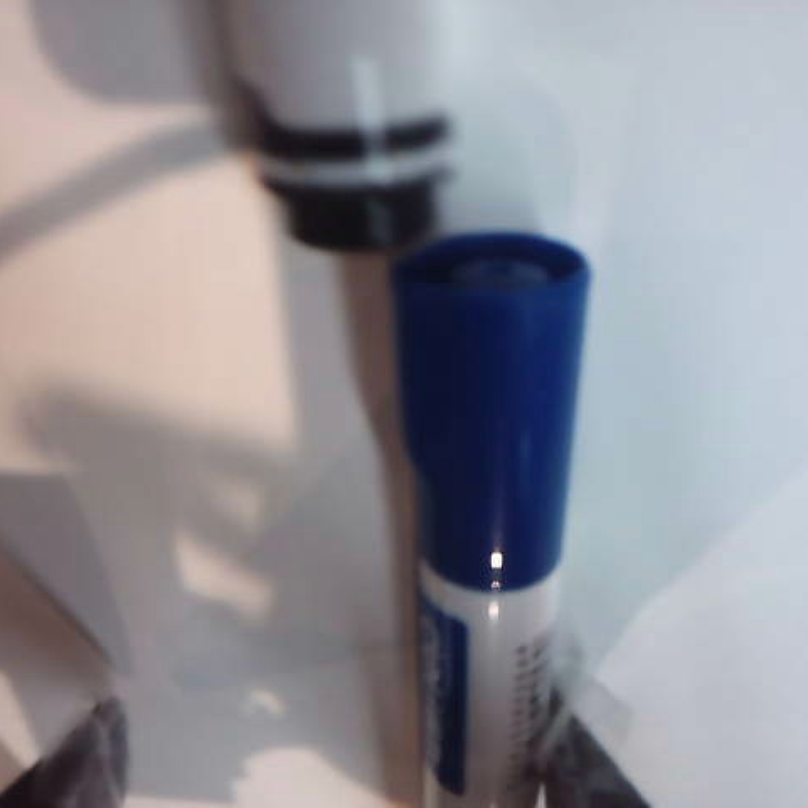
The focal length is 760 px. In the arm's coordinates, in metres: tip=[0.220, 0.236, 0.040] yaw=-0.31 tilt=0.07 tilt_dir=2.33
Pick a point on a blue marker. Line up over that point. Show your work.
Blue marker: pixel (495, 505)
Where the gripper would land: (348, 641)
Error right in the picture ~ 0.017 m
Error up in the picture ~ 0.035 m
Picture right, in the arm's axes = (cos(yaw), sin(yaw)) = (cos(-0.31), sin(-0.31)) = (0.952, -0.305)
Picture up, in the arm's axes = (-sin(yaw), cos(yaw)) = (0.305, 0.952)
Move = error right * picture right + error up * picture up = 0.017 * (0.952, -0.305) + 0.035 * (0.305, 0.952) = (0.027, 0.028) m
Goal = tip + move = (0.220, 0.236) + (0.027, 0.028) = (0.247, 0.264) m
Distance to move = sqrt(0.027**2 + 0.028**2) = 0.039 m
Lined up before moving (within 0.02 m)? 0.039 >= 0.02, so no
